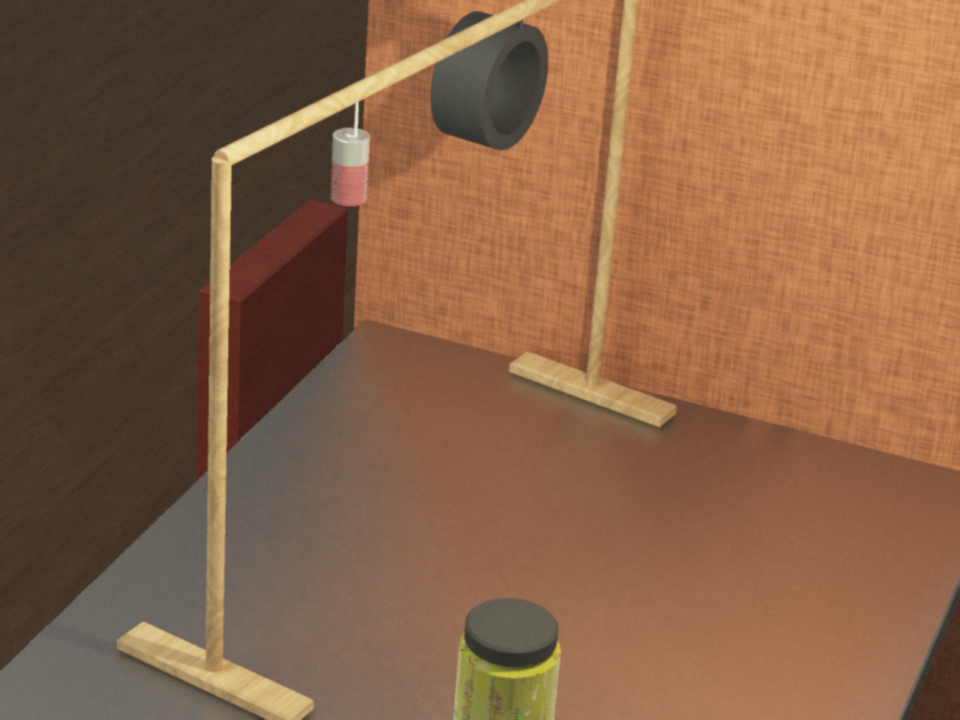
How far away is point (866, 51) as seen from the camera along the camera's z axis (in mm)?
1958

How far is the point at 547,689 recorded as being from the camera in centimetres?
157.2

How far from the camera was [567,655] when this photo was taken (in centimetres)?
180.7

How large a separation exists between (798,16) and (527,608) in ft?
2.082

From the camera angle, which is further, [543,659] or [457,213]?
[457,213]

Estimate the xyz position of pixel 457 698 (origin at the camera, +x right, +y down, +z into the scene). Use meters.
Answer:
(-0.015, 0.228, 1.592)

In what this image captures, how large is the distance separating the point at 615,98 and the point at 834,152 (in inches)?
7.55

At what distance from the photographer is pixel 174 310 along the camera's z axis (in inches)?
164.45

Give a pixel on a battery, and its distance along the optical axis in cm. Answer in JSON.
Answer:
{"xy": [349, 167], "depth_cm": 168.1}

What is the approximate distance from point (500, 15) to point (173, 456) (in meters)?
2.051

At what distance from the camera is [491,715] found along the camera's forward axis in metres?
1.569

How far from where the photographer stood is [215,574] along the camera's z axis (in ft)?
5.567

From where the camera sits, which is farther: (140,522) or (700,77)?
(140,522)

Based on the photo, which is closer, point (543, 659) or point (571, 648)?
point (543, 659)

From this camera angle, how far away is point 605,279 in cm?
210.4

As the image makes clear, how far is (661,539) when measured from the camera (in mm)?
1960

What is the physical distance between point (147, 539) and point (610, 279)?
1.649 ft

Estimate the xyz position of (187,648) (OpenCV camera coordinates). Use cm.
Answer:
(-21.8, 21.5, 176.3)
